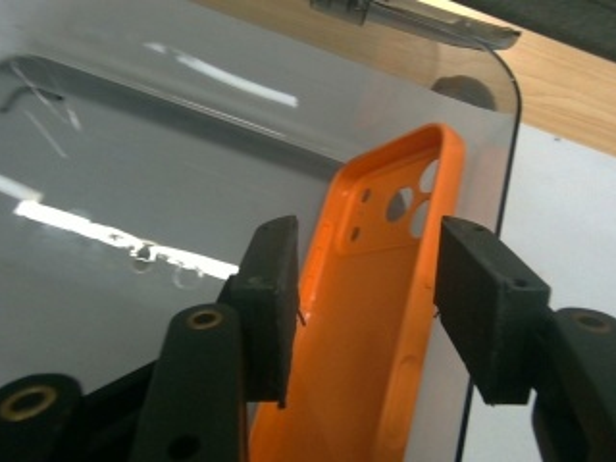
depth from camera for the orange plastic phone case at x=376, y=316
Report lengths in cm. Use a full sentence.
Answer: The orange plastic phone case at x=376, y=316 sits 15.2cm from the camera.
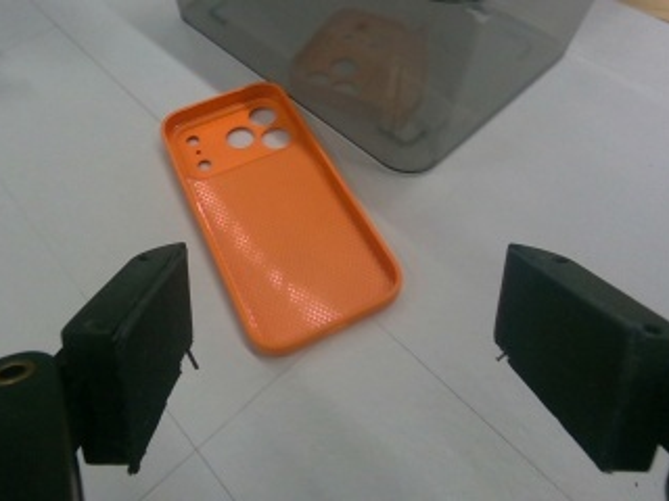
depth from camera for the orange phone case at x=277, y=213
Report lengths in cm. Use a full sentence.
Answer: The orange phone case at x=277, y=213 sits 23.5cm from the camera.
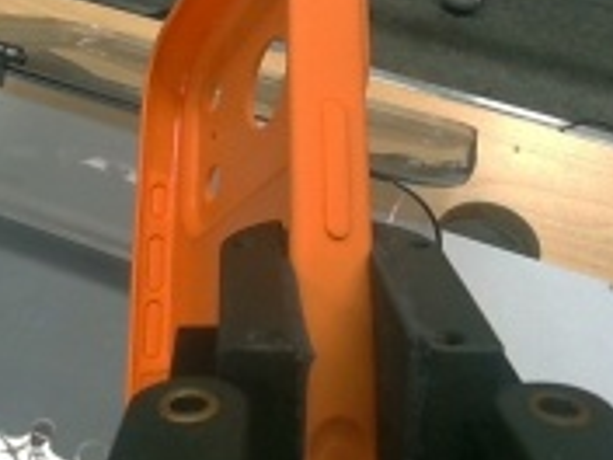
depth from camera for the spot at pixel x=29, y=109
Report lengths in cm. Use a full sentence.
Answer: The spot at pixel x=29, y=109 sits 37.0cm from the camera.
